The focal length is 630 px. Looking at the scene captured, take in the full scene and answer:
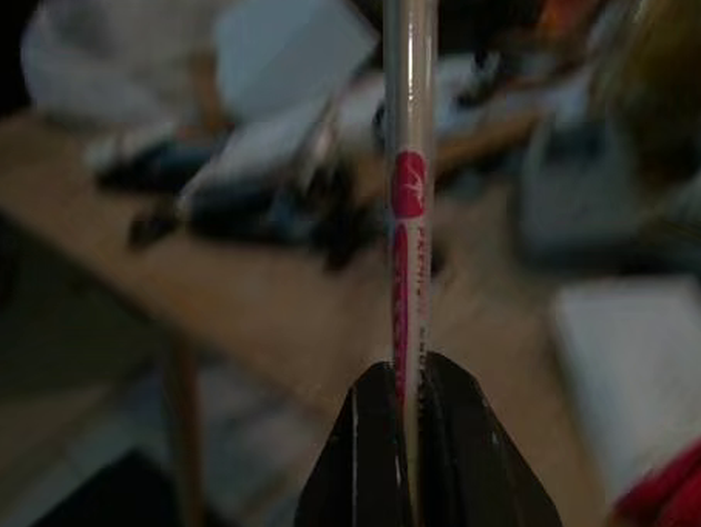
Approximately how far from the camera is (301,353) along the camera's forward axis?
0.254m

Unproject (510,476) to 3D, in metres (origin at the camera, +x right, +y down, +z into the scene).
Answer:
(0.019, 0.025, 0.073)

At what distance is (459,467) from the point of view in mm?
73

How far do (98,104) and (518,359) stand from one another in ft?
1.201

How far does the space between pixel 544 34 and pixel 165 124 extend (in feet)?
0.857

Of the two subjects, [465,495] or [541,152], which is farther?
[541,152]

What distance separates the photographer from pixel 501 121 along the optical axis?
1.123 feet

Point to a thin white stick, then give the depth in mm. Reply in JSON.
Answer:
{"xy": [408, 156], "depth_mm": 100}

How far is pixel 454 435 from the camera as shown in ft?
0.255

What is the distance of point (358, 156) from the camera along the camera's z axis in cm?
33.1

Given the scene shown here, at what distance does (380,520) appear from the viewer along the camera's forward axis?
2.61 inches

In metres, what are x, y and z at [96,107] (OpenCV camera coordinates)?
(-0.183, -0.112, 0.457)

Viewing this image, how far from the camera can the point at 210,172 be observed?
0.340 meters

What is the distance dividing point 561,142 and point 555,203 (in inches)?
1.98

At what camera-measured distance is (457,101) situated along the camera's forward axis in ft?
1.208

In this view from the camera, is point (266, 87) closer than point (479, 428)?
No

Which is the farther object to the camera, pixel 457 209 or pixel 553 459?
pixel 457 209

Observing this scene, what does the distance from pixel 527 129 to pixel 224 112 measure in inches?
8.11
